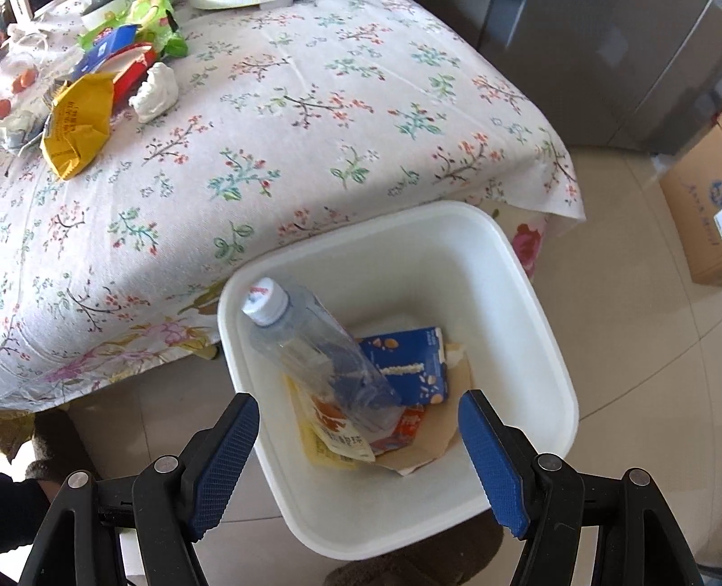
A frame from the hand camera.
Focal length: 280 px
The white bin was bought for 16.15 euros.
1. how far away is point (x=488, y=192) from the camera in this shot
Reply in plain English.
The estimated depth of point (x=488, y=192) from the camera is 9.3 inches.
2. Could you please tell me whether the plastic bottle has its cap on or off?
The cap is on.
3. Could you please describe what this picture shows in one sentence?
A gripper's two jaws reach toward a white bin holding a clear plastic bottle and some packaging, on a tiled floor beside a table with a floral tablecloth.
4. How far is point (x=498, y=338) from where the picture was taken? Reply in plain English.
The estimated depth of point (x=498, y=338) from the camera is 10.6 inches.
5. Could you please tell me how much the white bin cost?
16.15 euros
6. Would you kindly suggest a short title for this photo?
Bin of Packaging Beside a Floral-Covered Table
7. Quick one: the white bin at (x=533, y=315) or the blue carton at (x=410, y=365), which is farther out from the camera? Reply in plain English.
Between the blue carton at (x=410, y=365) and the white bin at (x=533, y=315), the greater distance from the camera belongs to the blue carton.
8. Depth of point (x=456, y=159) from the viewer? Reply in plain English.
The estimated depth of point (x=456, y=159) from the camera is 7.7 inches.
